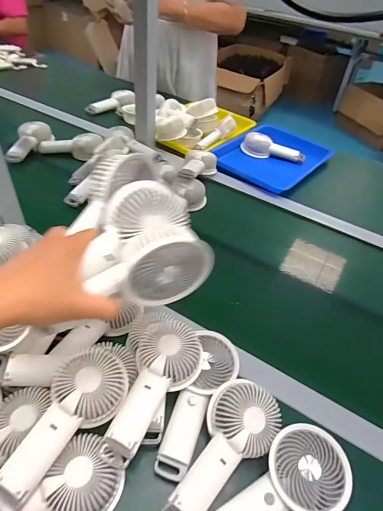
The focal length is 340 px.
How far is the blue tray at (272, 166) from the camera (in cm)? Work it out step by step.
Edges: (213, 150), (331, 155)
Actual size: about 33.8 cm
Size in the image = sqrt((331 - 213)^2 + (155 - 150)^2) = 118 px
Distance from the camera = focal length * actual size / size in the image = 340 * 33.8 / 118 = 97.4 cm
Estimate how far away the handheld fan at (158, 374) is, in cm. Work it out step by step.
Edges: (181, 322), (125, 468)
Actual size: about 19.3 cm
Size in the image = sqrt((181 - 125)^2 + (468 - 322)^2) = 156 px
Distance from the camera = focal length * actual size / size in the image = 340 * 19.3 / 156 = 42.1 cm
